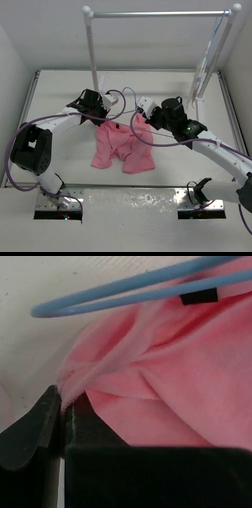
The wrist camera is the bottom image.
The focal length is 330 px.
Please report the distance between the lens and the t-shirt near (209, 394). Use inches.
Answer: 7.1 in
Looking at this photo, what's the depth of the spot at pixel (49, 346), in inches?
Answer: 8.1 in
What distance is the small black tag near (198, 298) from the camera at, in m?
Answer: 0.175 m
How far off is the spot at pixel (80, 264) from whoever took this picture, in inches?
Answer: 7.6 in
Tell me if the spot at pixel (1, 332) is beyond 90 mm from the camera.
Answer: yes
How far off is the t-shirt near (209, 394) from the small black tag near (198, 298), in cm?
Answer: 5.0 cm
